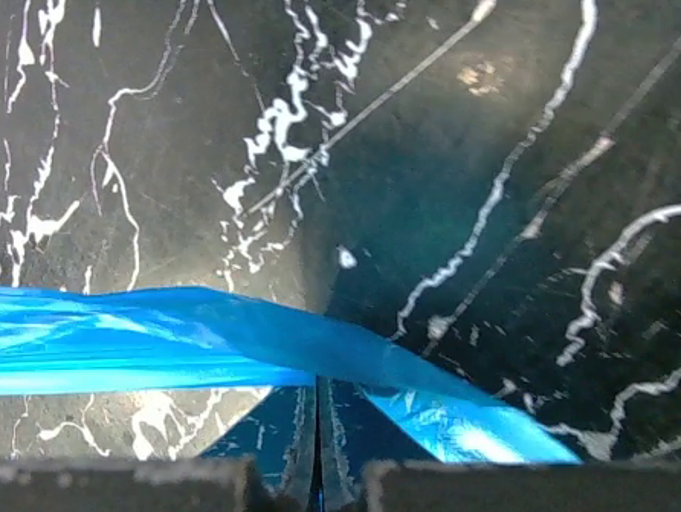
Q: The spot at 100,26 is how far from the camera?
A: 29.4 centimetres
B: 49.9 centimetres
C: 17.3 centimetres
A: C: 17.3 centimetres
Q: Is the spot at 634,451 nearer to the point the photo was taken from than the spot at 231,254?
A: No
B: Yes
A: B: Yes
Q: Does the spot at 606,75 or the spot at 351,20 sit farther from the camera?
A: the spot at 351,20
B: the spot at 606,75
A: A: the spot at 351,20
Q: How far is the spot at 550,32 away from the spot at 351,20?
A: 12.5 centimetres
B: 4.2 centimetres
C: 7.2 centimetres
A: B: 4.2 centimetres
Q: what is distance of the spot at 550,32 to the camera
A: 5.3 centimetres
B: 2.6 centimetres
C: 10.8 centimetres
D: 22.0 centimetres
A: C: 10.8 centimetres
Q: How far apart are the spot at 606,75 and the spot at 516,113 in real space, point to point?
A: 1.7 centimetres
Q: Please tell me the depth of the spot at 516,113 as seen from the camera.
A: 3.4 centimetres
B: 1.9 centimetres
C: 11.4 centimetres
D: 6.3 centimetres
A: C: 11.4 centimetres
